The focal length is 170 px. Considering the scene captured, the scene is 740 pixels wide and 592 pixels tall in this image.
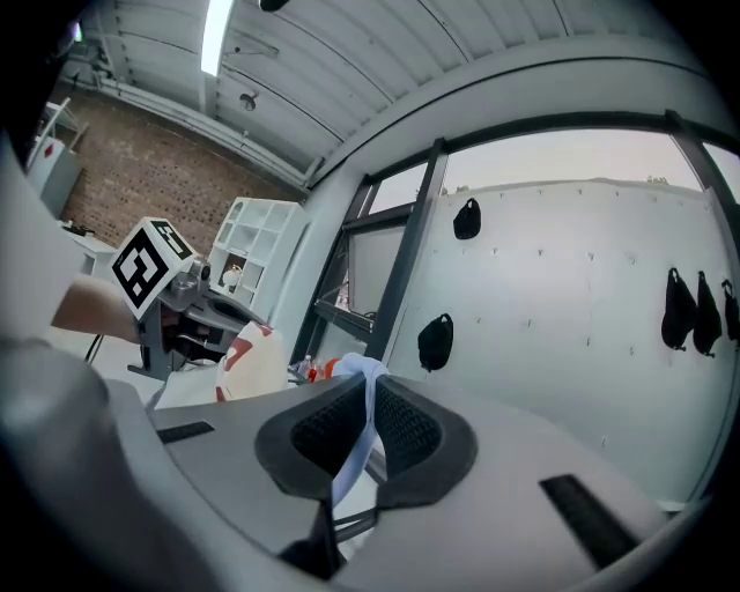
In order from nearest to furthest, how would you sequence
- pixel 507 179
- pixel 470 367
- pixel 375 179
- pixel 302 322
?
pixel 470 367 < pixel 507 179 < pixel 302 322 < pixel 375 179

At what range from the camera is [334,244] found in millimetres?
1632

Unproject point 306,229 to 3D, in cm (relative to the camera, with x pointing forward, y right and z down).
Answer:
(164.1, -64.8, -57.8)

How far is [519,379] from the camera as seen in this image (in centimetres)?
45.7

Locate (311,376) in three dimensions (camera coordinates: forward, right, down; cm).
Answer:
(123.6, -46.9, 68.9)

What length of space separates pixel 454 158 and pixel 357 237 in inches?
41.67

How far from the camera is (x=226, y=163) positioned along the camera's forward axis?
63.98 inches

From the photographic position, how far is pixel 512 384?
0.467 meters

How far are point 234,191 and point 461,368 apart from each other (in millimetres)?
2933

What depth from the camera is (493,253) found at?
675 mm

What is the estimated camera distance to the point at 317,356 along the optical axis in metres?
1.599

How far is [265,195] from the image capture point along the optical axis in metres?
2.067

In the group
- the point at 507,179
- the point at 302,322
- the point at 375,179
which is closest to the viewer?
the point at 507,179

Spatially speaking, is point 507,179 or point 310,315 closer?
point 507,179

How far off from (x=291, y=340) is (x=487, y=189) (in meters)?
1.841

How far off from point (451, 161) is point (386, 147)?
641 mm

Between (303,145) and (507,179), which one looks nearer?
(507,179)

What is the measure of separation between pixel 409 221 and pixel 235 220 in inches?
73.49

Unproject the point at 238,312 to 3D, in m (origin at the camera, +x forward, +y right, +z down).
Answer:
(0.199, -0.177, 0.033)

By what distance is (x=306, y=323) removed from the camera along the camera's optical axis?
5.069 feet

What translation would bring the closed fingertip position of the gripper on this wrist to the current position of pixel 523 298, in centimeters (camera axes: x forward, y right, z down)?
(43.1, 57.2, -1.1)

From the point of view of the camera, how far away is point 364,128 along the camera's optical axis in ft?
4.512

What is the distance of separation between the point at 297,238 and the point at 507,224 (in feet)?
5.540

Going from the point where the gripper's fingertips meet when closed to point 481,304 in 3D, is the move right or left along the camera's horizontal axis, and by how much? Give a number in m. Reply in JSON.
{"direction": "right", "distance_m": 0.456}

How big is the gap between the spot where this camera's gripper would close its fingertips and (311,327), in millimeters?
1604

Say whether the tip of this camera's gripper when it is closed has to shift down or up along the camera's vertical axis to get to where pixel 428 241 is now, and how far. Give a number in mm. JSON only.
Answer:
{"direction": "up", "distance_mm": 321}

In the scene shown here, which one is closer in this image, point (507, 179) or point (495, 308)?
point (495, 308)
